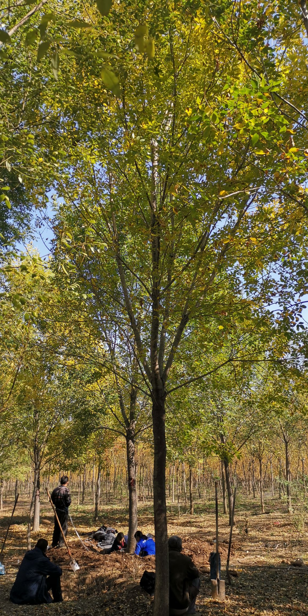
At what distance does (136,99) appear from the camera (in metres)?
4.69

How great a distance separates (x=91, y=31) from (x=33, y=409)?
38.7 feet

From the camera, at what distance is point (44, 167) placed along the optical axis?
4332 millimetres

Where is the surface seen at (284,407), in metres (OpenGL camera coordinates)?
(2.05, -1.58, -5.73)

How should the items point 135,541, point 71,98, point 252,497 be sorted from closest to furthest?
point 71,98 → point 135,541 → point 252,497

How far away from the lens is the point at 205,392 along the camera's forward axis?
25.4 ft

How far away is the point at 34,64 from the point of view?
5871 millimetres

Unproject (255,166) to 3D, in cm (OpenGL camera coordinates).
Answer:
(115, 160, -411)

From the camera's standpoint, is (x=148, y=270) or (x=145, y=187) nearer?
(x=145, y=187)

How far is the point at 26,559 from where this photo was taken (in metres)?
5.59

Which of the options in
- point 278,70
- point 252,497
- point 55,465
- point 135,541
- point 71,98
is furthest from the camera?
point 252,497

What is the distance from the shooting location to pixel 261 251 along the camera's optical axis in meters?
5.14

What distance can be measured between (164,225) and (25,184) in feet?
6.50

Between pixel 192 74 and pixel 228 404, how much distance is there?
9.16 metres

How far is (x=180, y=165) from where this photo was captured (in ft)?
14.6

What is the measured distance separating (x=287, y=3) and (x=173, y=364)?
18.6 feet

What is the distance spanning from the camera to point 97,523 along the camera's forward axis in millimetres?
16500

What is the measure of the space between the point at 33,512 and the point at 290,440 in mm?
15002

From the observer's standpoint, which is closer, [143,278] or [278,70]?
[278,70]

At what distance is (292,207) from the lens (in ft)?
15.0

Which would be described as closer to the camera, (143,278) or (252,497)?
(143,278)

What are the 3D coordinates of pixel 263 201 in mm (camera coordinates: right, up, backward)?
(1436, 1390, -4746)

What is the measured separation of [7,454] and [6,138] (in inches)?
794
